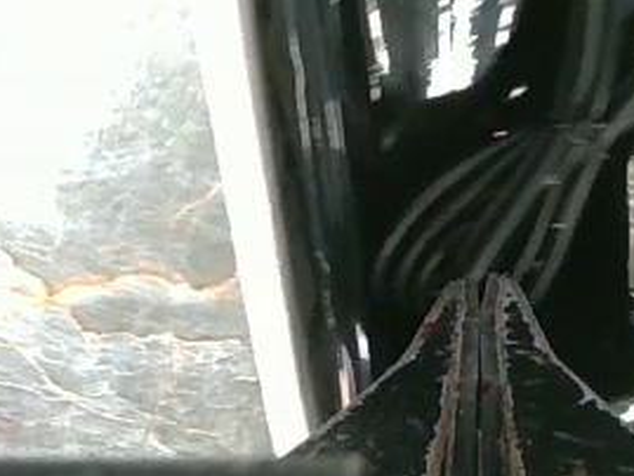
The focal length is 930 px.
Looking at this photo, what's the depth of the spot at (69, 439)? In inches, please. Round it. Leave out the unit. 9
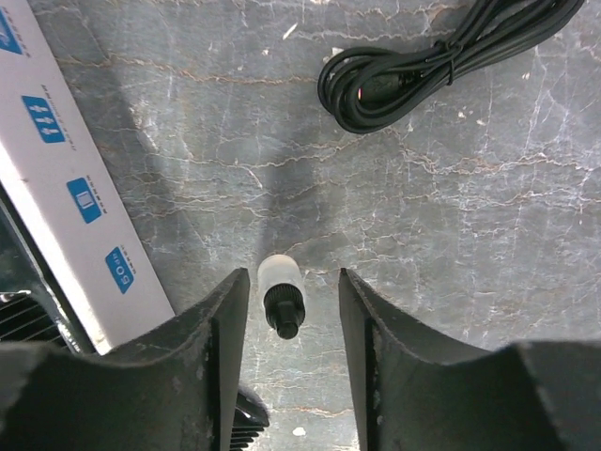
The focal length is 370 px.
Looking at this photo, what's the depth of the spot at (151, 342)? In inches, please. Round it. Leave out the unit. 3
